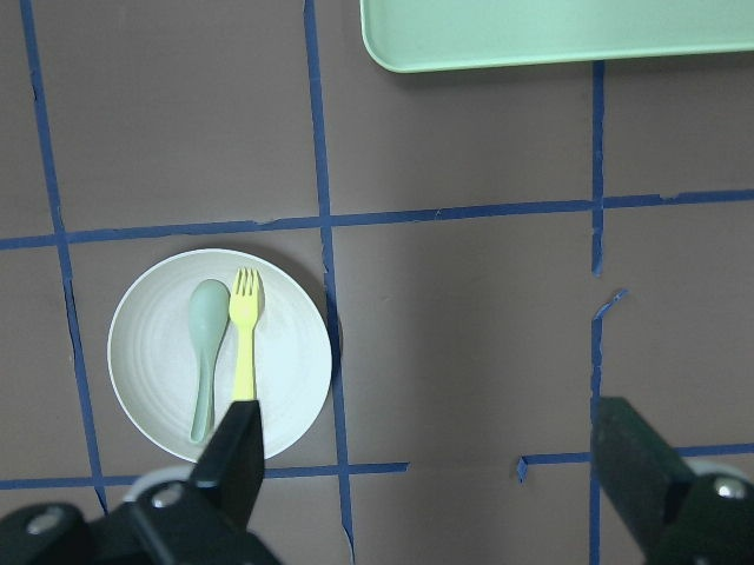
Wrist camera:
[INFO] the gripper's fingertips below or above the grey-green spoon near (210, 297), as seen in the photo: below
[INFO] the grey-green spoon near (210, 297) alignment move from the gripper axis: 6.9 inches to the left / 1.7 inches down
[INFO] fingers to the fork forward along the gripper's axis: 12.5 inches
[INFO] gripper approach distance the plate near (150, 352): 12.8 inches
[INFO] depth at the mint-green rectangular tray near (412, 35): 17.8 inches
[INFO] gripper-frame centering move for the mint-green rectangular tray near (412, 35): 0.1 inches to the right / 6.9 inches up
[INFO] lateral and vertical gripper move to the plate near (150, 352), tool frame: 9.2 inches to the left / 3.8 inches down
